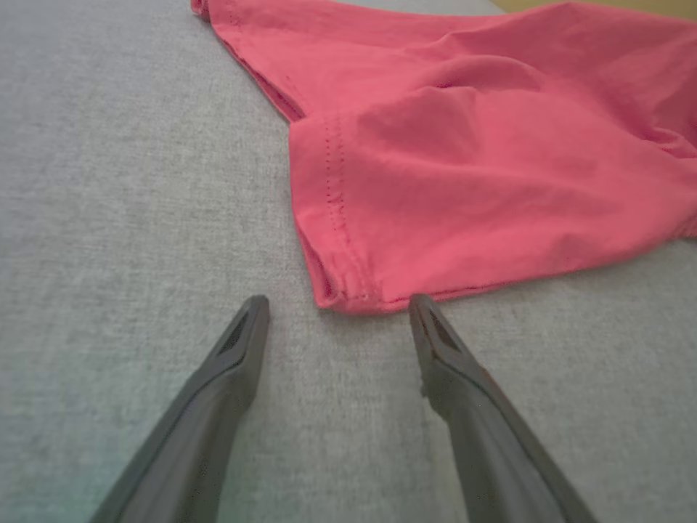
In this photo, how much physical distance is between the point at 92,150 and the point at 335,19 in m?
0.199

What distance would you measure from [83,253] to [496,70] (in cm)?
27.7

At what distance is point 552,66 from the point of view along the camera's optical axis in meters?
0.296

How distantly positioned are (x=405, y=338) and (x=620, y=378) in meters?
0.082

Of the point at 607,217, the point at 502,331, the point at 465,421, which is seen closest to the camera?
the point at 465,421

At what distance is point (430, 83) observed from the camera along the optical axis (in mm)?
226

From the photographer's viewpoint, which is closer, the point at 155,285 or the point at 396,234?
the point at 155,285

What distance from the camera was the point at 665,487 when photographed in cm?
10.5

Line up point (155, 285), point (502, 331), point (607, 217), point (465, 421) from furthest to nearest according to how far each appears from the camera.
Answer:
point (607, 217), point (502, 331), point (155, 285), point (465, 421)

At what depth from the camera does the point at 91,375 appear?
79mm

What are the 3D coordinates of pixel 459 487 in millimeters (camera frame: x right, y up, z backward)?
(28, -58, -88)

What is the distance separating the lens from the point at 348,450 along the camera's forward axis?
86mm

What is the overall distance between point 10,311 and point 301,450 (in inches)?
3.13

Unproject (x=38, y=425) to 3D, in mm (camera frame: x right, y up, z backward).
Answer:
(-67, -35, -71)

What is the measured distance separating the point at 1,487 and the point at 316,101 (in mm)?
172

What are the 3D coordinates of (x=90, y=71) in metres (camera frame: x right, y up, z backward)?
(-0.111, 0.082, -0.149)

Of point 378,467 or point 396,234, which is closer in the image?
point 378,467

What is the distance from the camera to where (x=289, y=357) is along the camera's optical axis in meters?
0.095

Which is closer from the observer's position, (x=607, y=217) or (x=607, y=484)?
(x=607, y=484)

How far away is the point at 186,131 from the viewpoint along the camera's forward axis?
0.454ft

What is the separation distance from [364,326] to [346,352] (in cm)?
1.0

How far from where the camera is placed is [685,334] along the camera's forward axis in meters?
0.148

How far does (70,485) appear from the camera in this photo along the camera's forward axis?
6.7 centimetres
